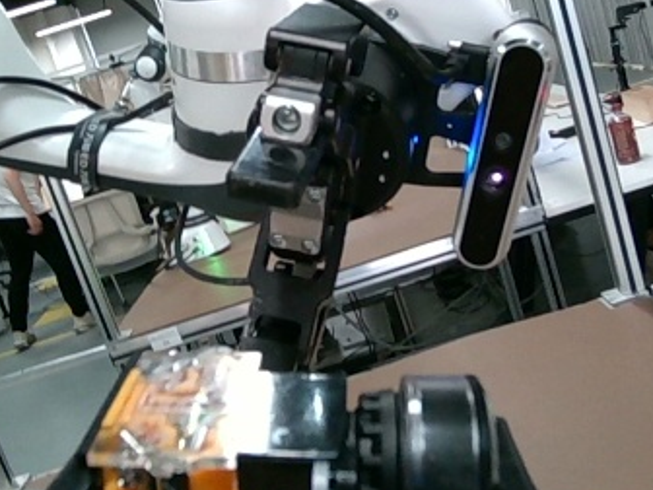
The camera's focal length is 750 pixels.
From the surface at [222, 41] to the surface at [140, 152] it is 3.5 inches.
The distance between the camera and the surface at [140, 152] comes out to 15.8 inches.
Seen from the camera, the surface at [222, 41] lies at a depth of 13.6 inches.
